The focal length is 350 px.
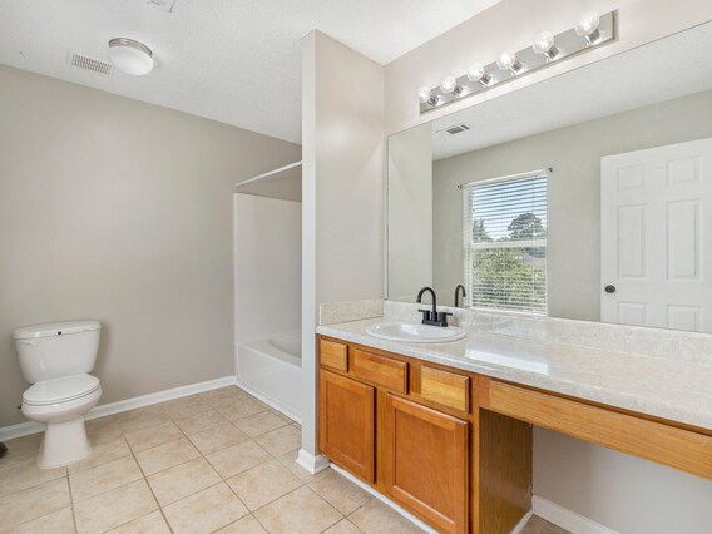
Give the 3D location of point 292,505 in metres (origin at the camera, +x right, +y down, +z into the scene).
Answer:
(-0.31, 1.17, 1.71)

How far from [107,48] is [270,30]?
1058 millimetres

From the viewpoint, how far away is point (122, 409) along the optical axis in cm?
268

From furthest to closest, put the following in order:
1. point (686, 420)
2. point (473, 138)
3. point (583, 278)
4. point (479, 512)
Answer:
point (473, 138) > point (583, 278) > point (479, 512) > point (686, 420)

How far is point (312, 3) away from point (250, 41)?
498 mm

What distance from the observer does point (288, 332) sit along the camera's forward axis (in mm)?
3643

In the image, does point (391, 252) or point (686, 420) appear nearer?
point (686, 420)

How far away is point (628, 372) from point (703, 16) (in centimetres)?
130

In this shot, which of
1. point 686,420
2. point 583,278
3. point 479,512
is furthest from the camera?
point 583,278

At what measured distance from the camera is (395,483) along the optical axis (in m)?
1.61

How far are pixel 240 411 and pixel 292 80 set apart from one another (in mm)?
2542

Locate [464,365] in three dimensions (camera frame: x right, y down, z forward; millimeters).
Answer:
(403, 370, 1342)

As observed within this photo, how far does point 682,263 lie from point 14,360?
3.65m

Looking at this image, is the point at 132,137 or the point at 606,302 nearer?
the point at 606,302

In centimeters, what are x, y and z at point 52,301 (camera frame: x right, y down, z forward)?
(-215, 24, 238)

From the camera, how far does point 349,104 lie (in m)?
2.15

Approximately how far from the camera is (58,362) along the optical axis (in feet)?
7.25

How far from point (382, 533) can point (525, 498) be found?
0.67 meters

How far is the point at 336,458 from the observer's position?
1.89 m

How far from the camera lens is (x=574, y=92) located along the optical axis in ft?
5.33

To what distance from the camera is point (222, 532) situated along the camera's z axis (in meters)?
1.52

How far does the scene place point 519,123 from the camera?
1.79 m

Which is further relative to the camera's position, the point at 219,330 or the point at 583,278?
the point at 219,330
